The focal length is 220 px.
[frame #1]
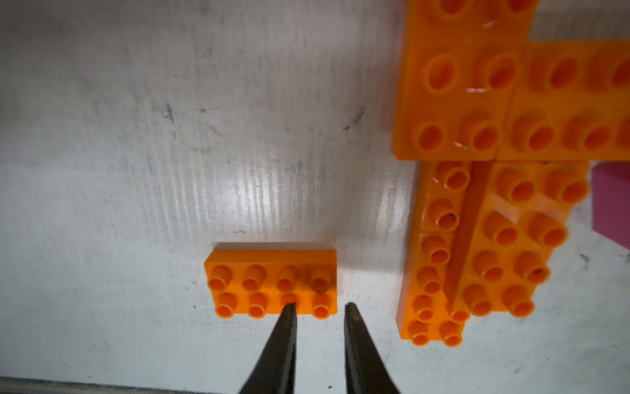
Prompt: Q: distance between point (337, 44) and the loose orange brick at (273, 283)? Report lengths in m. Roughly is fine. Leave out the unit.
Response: 0.10

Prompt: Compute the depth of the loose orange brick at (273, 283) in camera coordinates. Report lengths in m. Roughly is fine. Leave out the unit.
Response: 0.11

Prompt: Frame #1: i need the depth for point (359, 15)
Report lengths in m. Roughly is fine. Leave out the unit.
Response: 0.08

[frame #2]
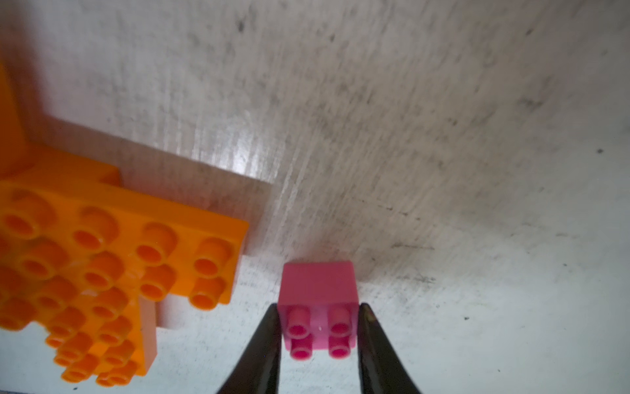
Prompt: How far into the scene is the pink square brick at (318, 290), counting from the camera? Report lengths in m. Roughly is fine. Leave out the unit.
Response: 0.09

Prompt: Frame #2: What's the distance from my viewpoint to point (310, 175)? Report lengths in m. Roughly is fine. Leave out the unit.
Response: 0.08

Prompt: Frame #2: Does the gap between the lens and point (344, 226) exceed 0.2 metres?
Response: no

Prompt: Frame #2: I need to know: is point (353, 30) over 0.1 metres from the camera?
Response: no

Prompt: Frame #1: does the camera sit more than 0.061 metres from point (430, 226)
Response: yes

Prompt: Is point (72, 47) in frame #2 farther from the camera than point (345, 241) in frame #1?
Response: no

